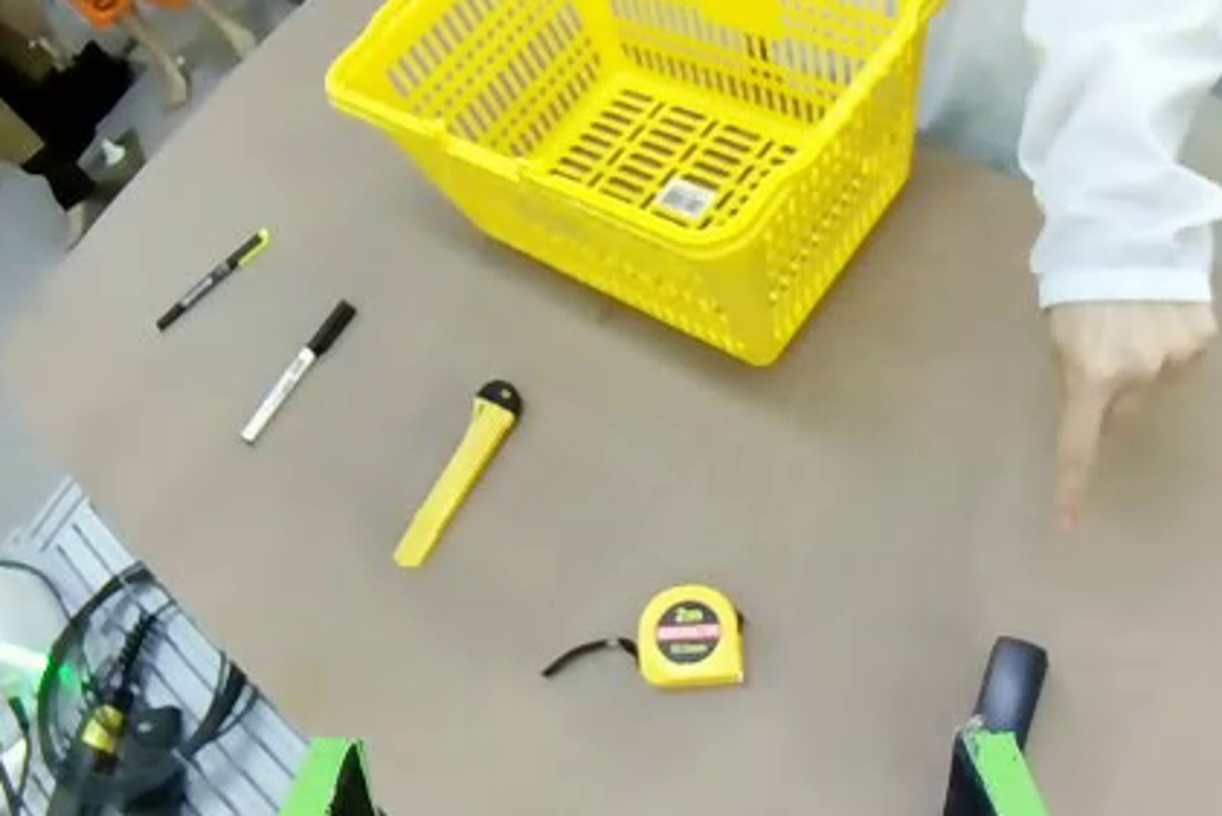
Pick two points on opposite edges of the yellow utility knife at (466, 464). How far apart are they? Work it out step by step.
True size ≈ 14.2 cm
Edge pixels: (413, 568), (509, 383)
Size in pixels = √((509 − 413)² + (568 − 383)²) = 208 px
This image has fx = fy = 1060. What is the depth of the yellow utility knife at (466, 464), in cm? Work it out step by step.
Distance from the camera = focal length × true size ÷ size in pixels = 1060 × 14.2 ÷ 208 = 72.4 cm
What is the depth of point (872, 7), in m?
0.63
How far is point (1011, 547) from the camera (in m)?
0.59
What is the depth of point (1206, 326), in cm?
48.9
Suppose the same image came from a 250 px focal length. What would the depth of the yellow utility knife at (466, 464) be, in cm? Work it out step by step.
Distance from the camera = focal length × true size ÷ size in pixels = 250 × 14.2 ÷ 208 = 17.1 cm
